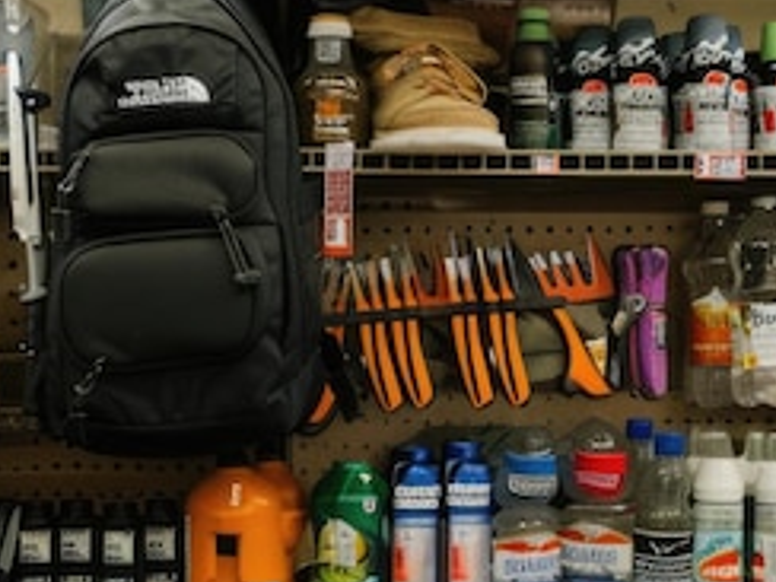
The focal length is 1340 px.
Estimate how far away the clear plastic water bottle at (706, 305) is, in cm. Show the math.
Edges: (709, 200), (709, 409)
Real span ≈ 39.0 cm
Span in pixels = 409 - 200 = 209 px
Distance = focal length · real span / span in pixels = 1340 · 39.0 / 209 = 250.0 cm
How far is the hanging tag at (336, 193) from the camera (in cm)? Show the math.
Edges: (339, 142), (337, 259)
Real span ≈ 18.8 cm
Span in pixels = √((339 - 337)² + (259 - 142)²) = 117 px
Distance = focal length · real span / span in pixels = 1340 · 18.8 / 117 = 215.3 cm
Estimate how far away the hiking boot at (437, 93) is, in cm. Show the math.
Edges: (371, 138), (505, 138)
Real span ≈ 21.8 cm
Span in pixels = 505 - 371 = 134 px
Distance = focal length · real span / span in pixels = 1340 · 21.8 / 134 = 218.0 cm
